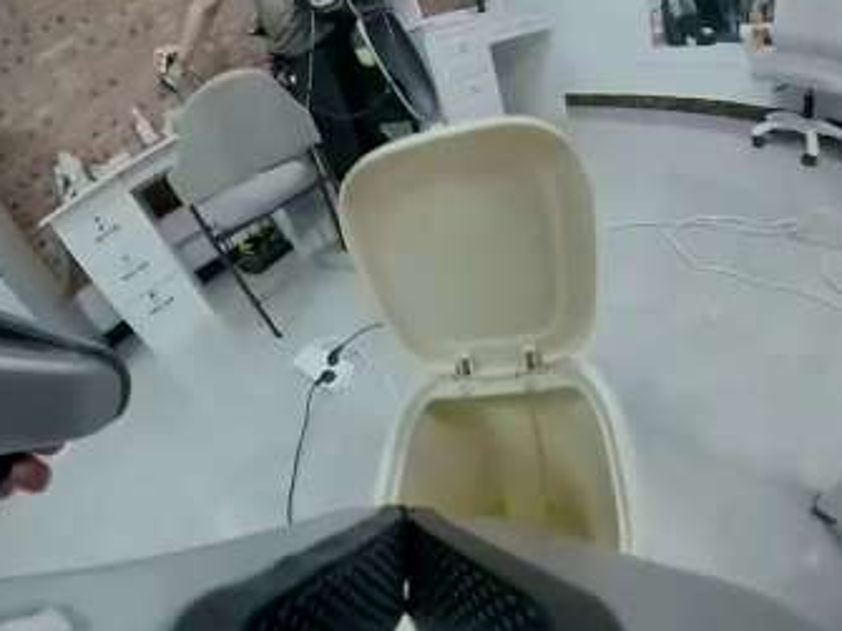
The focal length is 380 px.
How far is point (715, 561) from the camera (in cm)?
43.7
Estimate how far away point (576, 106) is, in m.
2.303
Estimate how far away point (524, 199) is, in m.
0.243
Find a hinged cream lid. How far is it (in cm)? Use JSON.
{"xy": [471, 224], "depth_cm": 26.5}
